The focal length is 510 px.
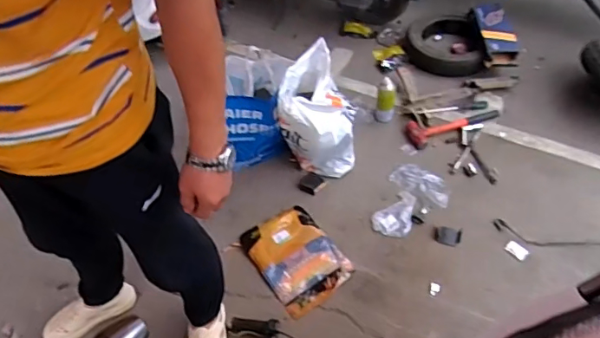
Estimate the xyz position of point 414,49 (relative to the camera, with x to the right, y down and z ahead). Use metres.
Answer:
(0.393, -0.408, 1.741)

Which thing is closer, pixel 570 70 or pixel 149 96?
pixel 149 96

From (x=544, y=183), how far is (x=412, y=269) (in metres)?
0.52

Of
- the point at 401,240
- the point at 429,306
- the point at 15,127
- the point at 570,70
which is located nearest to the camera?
the point at 15,127

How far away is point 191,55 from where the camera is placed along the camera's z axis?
2.046ft

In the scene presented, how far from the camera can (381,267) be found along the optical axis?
57.22 inches

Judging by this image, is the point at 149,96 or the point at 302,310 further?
the point at 302,310

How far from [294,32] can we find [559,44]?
35.47 inches

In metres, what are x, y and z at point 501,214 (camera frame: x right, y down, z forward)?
(0.580, 0.131, 1.463)

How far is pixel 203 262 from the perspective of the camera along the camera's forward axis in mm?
1101

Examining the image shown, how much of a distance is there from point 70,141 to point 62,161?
45 mm

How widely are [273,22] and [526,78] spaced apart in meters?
0.94

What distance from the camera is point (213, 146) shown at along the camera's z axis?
71.5 centimetres

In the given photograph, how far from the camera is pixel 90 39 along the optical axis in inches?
22.69

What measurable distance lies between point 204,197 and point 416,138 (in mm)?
1003

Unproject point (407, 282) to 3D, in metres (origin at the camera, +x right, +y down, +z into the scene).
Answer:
(0.292, 0.309, 1.376)

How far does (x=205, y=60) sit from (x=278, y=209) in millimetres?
976

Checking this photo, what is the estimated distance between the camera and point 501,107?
1.62 meters

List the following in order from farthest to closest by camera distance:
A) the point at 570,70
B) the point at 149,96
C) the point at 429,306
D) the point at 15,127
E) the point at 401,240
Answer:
the point at 570,70 → the point at 401,240 → the point at 429,306 → the point at 149,96 → the point at 15,127

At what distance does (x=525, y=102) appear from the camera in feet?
5.34

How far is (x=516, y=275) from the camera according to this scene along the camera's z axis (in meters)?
1.35

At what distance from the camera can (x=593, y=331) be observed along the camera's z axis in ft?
1.67

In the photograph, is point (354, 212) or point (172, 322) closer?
point (172, 322)
